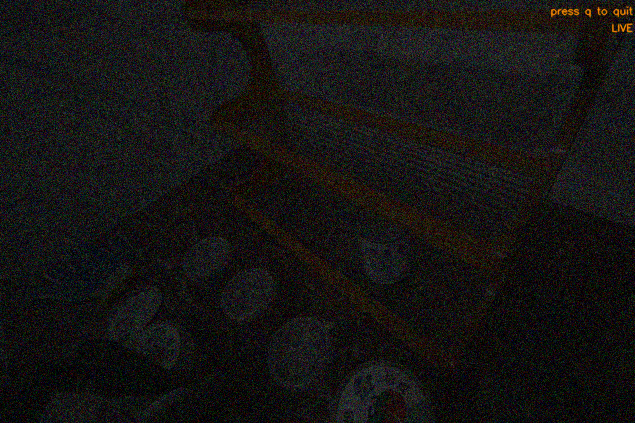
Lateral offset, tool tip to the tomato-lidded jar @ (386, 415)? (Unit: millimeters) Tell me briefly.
Just about 25 mm to the right.

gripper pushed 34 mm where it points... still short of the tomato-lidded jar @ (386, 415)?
yes

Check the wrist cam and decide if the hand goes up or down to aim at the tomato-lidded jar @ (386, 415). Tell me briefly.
Nudge it down.

